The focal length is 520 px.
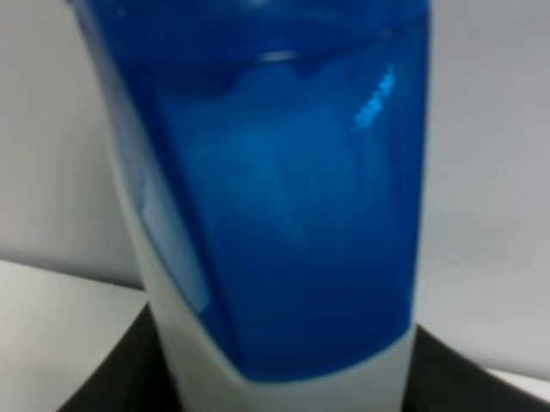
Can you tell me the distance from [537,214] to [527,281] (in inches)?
1.29

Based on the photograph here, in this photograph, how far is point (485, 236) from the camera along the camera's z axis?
0.166m

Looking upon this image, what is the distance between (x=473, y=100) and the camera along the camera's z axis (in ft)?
0.437

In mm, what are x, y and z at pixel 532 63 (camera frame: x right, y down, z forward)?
(61, -34, 124)

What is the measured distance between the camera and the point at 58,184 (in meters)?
0.186

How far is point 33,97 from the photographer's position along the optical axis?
15.9 cm

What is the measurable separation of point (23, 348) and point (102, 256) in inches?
1.75

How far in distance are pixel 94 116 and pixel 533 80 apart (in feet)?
0.403

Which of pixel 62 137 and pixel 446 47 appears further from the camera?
pixel 62 137

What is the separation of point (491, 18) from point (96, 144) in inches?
4.75

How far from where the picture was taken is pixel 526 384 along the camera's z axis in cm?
21.5

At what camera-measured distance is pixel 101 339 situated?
20.7 cm

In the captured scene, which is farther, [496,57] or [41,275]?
[41,275]

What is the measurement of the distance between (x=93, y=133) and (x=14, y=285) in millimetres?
93

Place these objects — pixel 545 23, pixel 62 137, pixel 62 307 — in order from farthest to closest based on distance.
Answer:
1. pixel 62 307
2. pixel 62 137
3. pixel 545 23

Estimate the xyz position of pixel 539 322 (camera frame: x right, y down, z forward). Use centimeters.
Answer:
(9.8, 4.2, 19.2)

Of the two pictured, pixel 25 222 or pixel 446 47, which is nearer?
pixel 446 47

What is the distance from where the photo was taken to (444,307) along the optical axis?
19.6 cm

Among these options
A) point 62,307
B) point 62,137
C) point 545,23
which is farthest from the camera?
point 62,307

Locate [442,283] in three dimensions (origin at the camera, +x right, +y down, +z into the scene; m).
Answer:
(0.061, 0.027, 0.186)

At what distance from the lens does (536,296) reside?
0.182 metres

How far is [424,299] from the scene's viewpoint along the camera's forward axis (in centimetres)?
19.4
